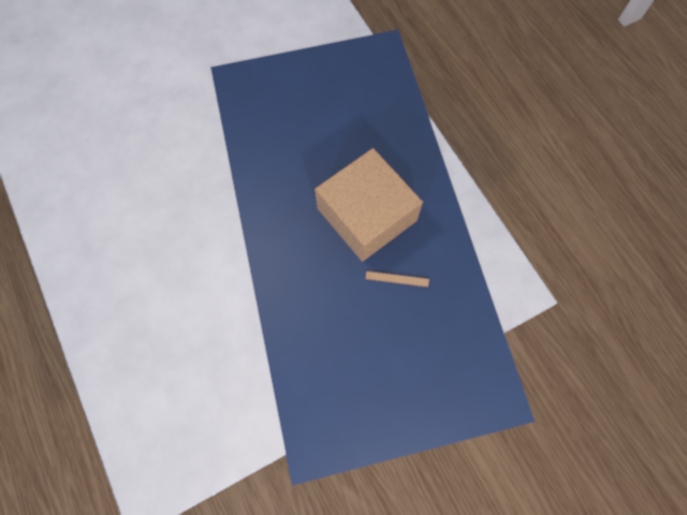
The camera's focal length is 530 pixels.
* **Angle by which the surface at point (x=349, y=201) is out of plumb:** 90°
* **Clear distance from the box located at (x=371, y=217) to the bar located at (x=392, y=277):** 17 millimetres
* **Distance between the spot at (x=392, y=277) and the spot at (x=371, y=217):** 99 millimetres
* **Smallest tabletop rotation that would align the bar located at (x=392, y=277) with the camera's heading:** 82°
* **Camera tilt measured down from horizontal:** 71°
